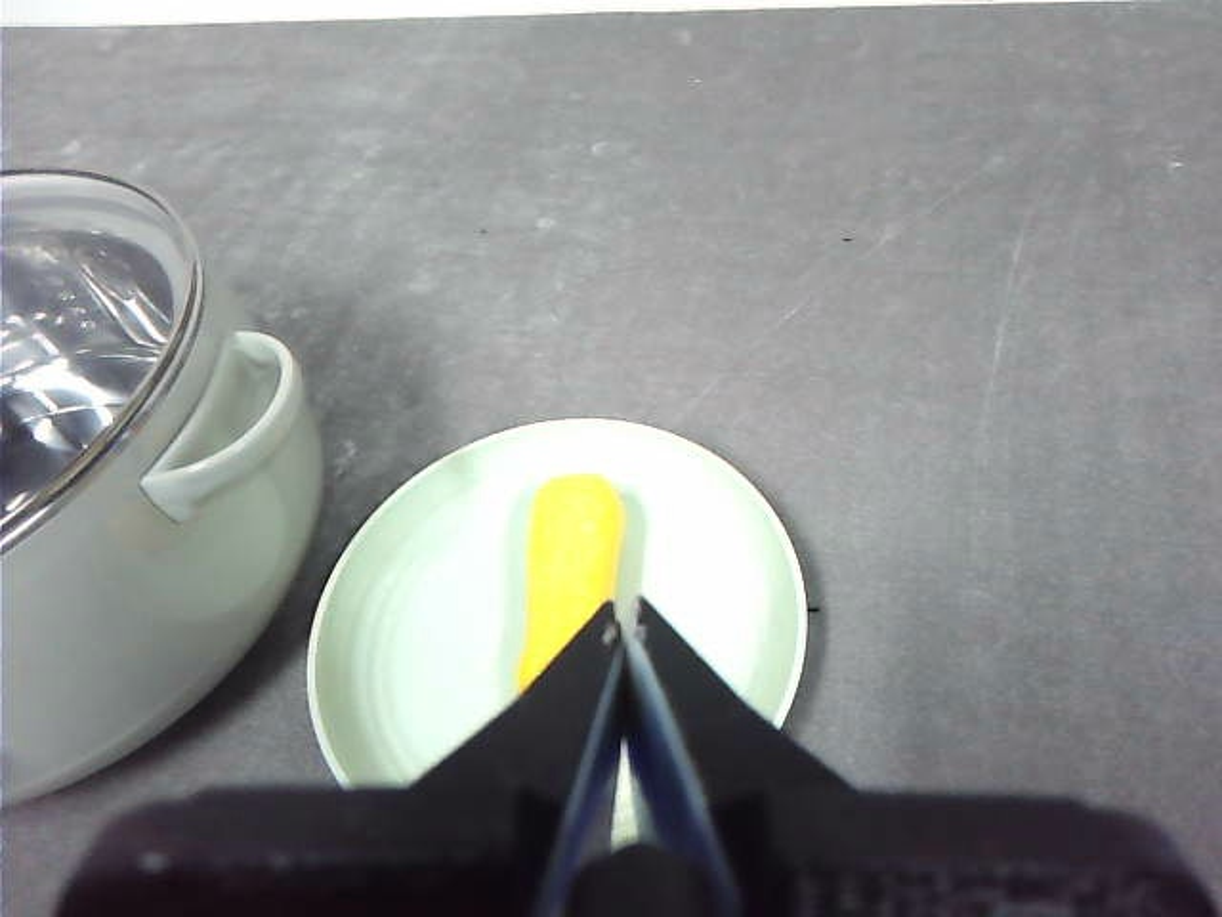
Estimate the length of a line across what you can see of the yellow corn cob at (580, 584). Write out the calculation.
Physical size ≈ 3.6 cm
Edges: (525, 580), (614, 587)
Size in pixels = √((614 − 525)² + (587 − 580)²) = 89 px
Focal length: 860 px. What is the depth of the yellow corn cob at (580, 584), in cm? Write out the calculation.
Depth = focal length × physical size ÷ size in pixels = 860 × 3.6 ÷ 89 = 34.8 cm
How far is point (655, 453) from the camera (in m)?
0.40
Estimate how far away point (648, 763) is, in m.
0.10
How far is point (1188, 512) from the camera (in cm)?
36.7
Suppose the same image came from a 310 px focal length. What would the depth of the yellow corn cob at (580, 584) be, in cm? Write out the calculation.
Depth = focal length × physical size ÷ size in pixels = 310 × 3.6 ÷ 89 = 12.5 cm
